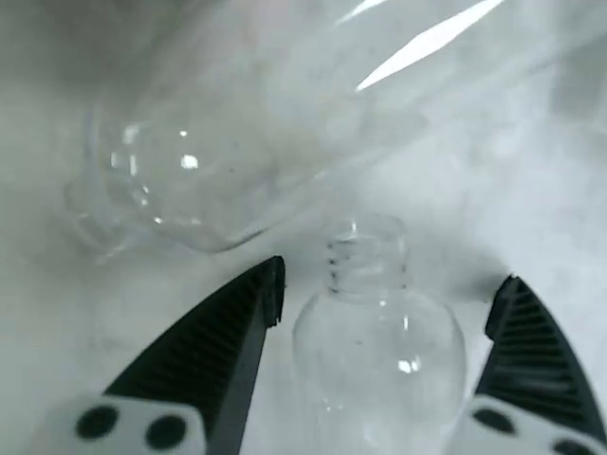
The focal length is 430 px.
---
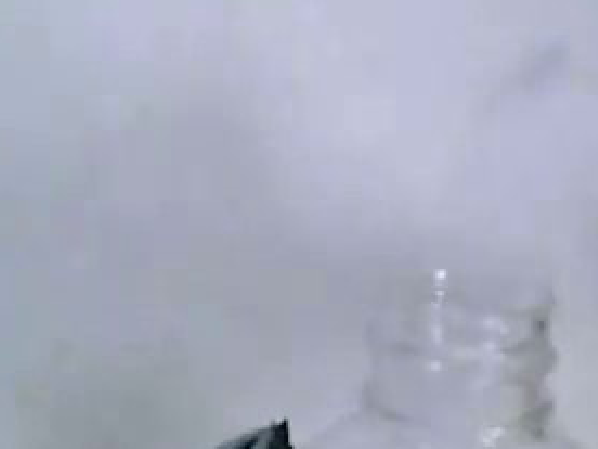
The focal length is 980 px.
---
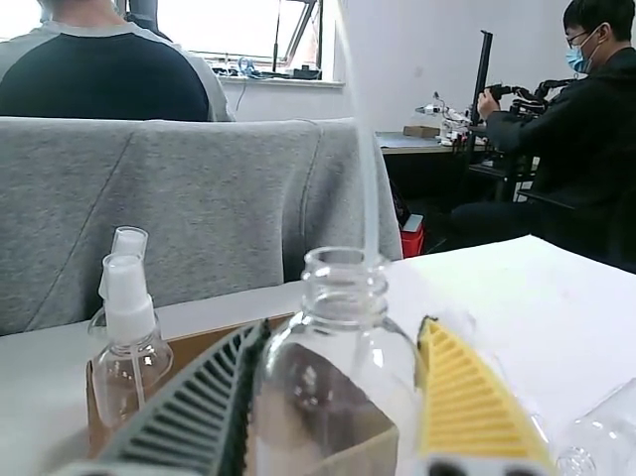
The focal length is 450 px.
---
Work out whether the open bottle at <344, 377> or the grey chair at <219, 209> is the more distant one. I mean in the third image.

The grey chair

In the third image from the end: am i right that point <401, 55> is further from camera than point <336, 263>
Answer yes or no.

No

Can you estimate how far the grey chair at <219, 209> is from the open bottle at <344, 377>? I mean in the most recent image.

~39.1 cm

